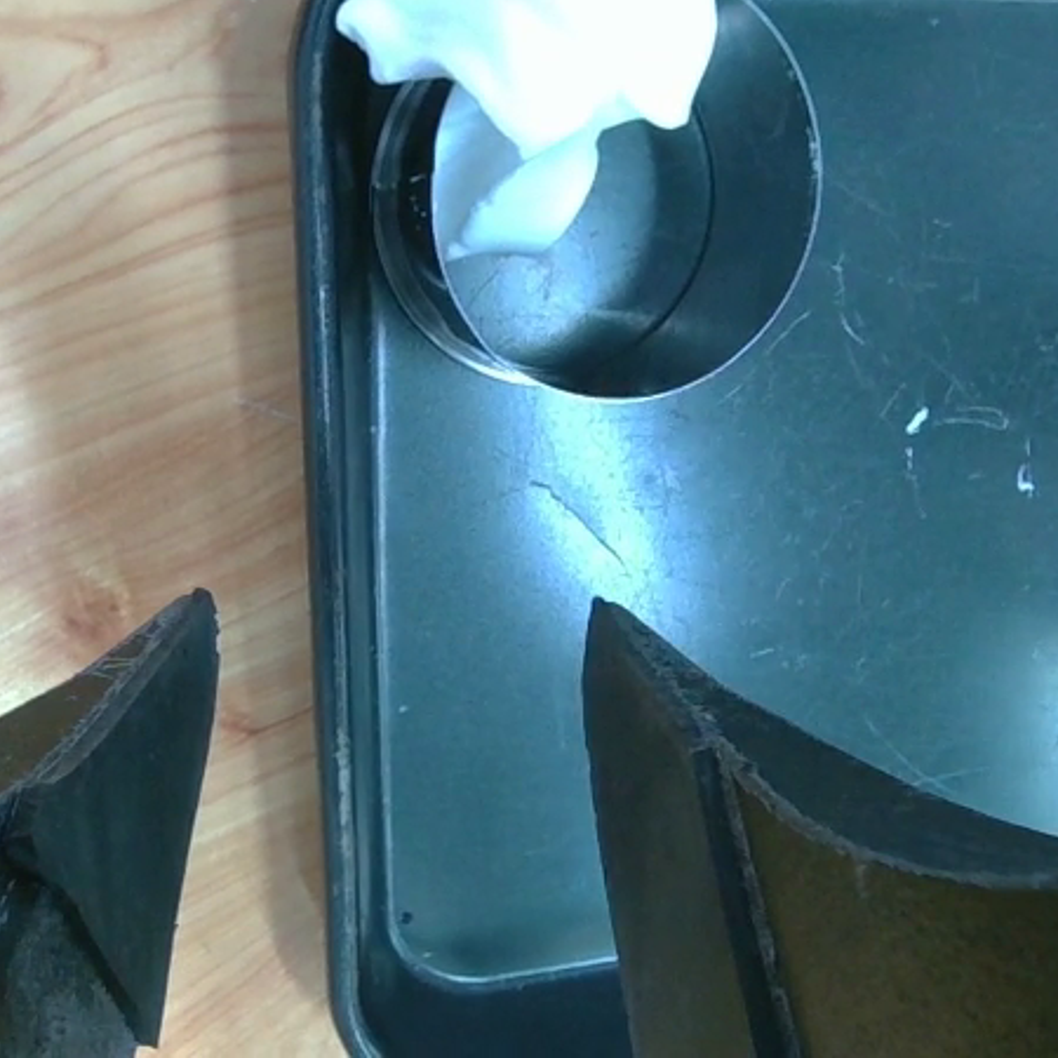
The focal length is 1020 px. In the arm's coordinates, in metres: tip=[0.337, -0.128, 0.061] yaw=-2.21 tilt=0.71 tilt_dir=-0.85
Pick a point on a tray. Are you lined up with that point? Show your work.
Tray: pixel (974, 445)
Going straight down, the gripper lands at: (354, 542)
Offset right in the picture ≈ 0.140 m
Offset up in the picture ≈ 0.018 m
Picture right, in the arm's axes = (cos(yaw), sin(yaw)) = (cos(-2.21), sin(-2.21)) = (-0.597, -0.803)
Picture up, in the arm's axes = (-sin(yaw), cos(yaw)) = (0.803, -0.597)
Move = offset right × picture right + offset up × picture up = 0.140 × (-0.597, -0.803) + 0.018 × (0.803, -0.597) = (-0.069, -0.123) m
New position = tip + move = (0.337, -0.128) + (-0.069, -0.123) = (0.268, -0.251) m
Length of the move = √((-0.069)² + (-0.123)²) = 0.141 m
Lined up (within 0.02 m)? 0.141 ≥ 0.02, so no
